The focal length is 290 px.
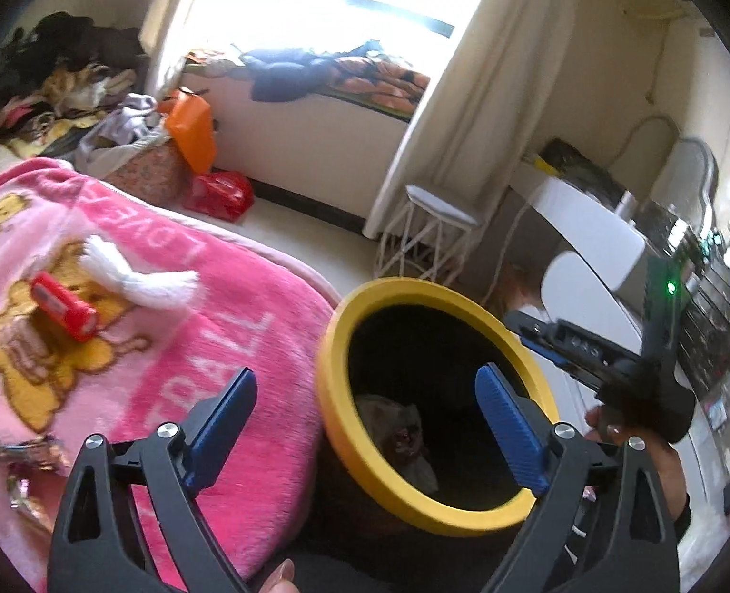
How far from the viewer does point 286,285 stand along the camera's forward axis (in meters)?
0.303

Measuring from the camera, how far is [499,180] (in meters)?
1.156

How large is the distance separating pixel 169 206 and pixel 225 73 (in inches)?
30.44

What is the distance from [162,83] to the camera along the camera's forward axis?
1004mm

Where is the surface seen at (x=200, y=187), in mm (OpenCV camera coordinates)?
(-792, -525, 1184)

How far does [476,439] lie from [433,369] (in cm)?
11.5

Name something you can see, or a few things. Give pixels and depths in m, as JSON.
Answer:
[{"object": "yellow-rimmed bin", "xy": [439, 512], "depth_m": 0.141}]

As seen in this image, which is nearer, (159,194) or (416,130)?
(416,130)

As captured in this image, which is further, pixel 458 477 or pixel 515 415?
pixel 458 477

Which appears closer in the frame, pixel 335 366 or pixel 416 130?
pixel 335 366

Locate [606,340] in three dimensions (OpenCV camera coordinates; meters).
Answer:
(0.147, 0.027, 0.132)

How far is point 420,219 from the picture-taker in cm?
112.8

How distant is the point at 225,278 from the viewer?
272 mm

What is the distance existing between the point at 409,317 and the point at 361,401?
13.7cm

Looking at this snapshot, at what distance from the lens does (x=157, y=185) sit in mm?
1042

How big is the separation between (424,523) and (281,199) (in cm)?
159.3

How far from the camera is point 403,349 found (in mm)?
353

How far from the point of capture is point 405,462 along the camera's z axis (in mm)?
350
